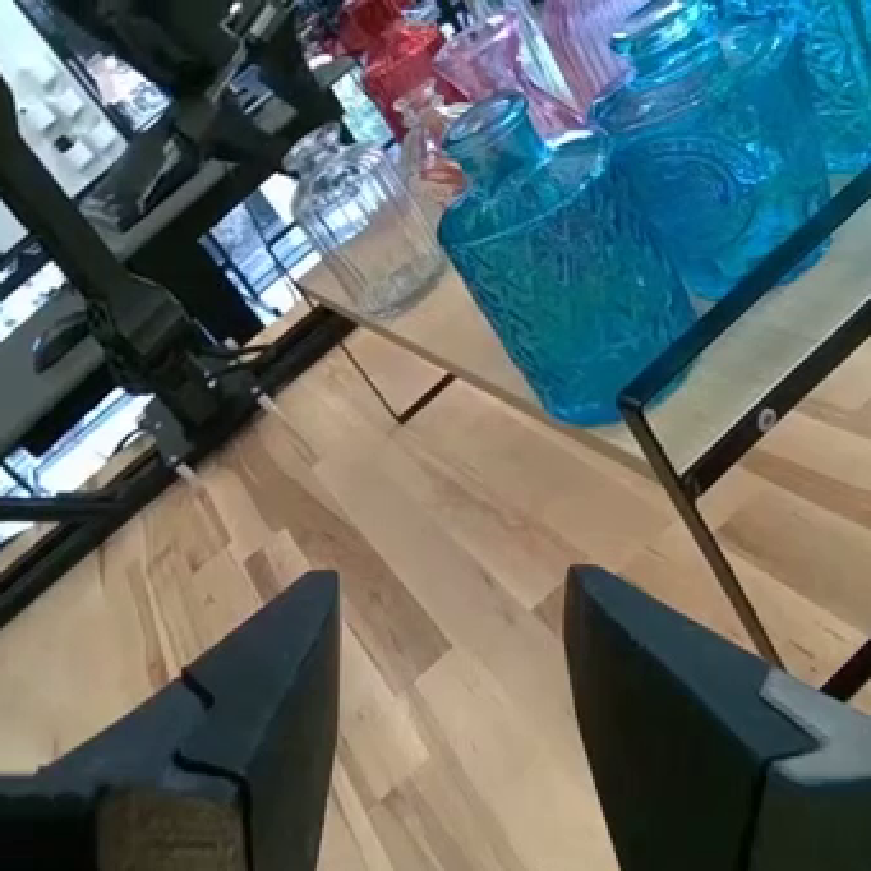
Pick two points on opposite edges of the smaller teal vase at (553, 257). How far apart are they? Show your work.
Physical span ≈ 5.6 cm
Edge pixels: (475, 298), (636, 214)
Apparent span = sqrt((636 - 475)^2 + (298 - 214)^2) = 182 px
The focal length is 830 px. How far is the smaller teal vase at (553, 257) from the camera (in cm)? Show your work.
Distance = focal length * physical span / apparent span = 830 * 5.6 / 182 = 25.5 cm
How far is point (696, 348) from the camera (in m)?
0.24
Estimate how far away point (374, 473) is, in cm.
64.4
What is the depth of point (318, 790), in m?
0.09
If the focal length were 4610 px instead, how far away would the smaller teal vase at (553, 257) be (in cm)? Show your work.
Distance = focal length * physical span / apparent span = 4610 * 5.6 / 182 = 141.8 cm
